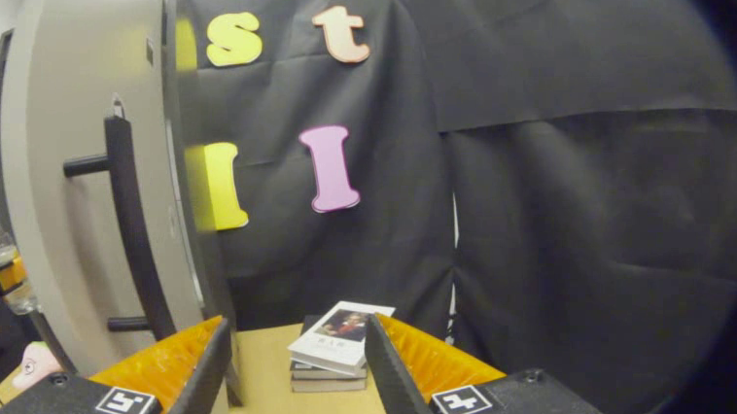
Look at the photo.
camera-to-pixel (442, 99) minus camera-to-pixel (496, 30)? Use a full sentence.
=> Subtracting the depth of pixel (496, 30) from that of pixel (442, 99) gives 26.3 cm.
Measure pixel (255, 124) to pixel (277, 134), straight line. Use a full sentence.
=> Pixel (255, 124) and pixel (277, 134) sit about 8.3 cm from each other.
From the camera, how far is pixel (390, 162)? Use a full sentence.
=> The camera is separated from pixel (390, 162) by 108.0 cm.
